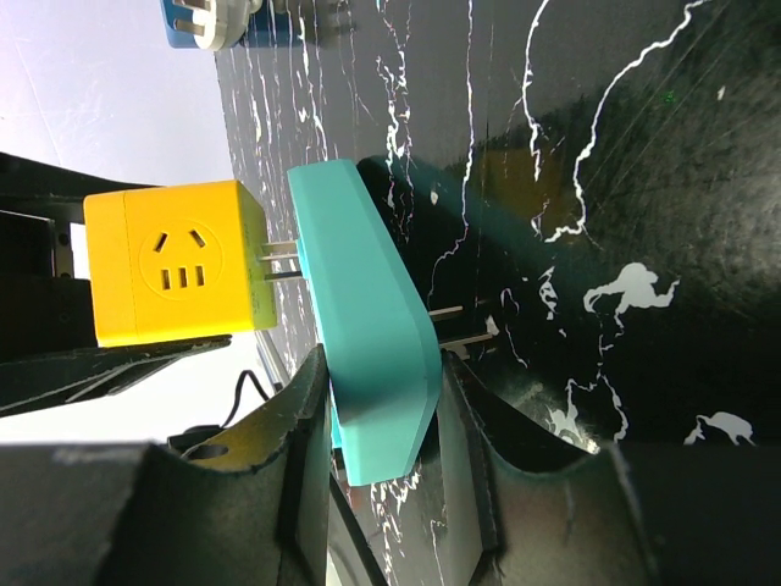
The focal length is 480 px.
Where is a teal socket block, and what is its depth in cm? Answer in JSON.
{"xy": [375, 326], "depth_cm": 12.9}
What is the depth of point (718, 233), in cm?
7.9
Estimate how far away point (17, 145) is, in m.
0.601
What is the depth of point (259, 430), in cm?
8.5
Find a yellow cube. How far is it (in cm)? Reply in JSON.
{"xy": [177, 269], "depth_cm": 17.8}
